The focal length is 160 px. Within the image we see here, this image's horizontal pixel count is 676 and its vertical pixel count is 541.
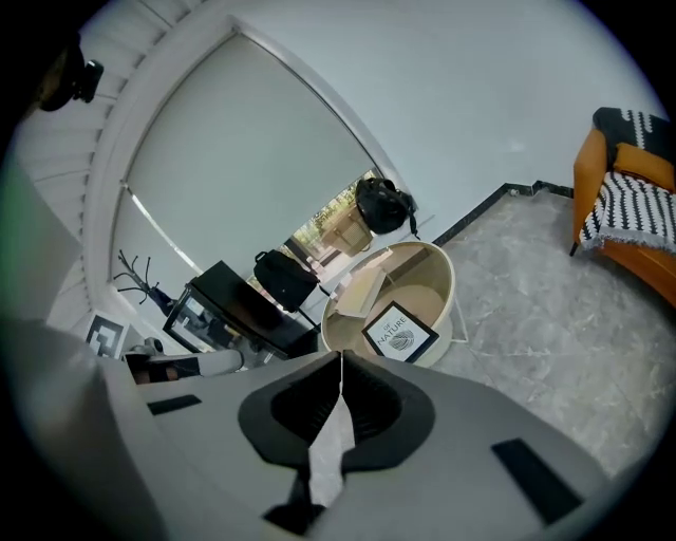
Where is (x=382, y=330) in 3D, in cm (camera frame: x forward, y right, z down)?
(48.3, 13.2, 18.7)

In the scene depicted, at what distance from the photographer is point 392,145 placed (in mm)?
847

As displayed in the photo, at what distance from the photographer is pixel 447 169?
93.5 centimetres

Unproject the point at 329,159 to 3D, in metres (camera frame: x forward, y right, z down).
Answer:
(1.041, -0.093, -0.837)

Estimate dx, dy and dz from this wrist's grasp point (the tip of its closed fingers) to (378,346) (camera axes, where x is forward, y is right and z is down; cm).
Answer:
(34.6, 12.0, 17.3)

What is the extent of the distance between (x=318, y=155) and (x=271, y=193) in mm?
451

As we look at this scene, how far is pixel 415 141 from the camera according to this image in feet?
2.75

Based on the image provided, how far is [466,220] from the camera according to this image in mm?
1130

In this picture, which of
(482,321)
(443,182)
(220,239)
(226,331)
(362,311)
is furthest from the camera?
(220,239)

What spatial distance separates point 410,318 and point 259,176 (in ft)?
4.34

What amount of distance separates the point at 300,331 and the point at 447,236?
5.010ft

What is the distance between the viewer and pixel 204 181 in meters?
0.95

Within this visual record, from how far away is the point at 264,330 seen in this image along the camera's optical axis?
40.18 inches

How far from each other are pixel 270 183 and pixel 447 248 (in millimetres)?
1482

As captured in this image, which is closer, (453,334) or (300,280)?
(453,334)

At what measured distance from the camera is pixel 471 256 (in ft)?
3.11

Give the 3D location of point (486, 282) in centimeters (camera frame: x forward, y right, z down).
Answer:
(75.4, 85.9, 6.6)

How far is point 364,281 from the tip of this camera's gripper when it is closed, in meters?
0.58

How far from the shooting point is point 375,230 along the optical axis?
44.70 inches

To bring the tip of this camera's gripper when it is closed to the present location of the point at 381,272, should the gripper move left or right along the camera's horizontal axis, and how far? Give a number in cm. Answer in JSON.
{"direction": "right", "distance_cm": 17.9}

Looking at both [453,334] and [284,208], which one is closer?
[453,334]

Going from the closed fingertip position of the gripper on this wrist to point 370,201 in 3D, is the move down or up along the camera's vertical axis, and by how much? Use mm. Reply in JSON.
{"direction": "up", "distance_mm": 484}

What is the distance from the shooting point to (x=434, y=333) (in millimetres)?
362

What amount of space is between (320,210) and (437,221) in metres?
0.93

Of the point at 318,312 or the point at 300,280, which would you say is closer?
the point at 300,280

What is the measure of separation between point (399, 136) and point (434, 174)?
365 mm

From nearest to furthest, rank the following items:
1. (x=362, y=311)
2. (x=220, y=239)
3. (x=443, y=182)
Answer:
(x=362, y=311) → (x=443, y=182) → (x=220, y=239)
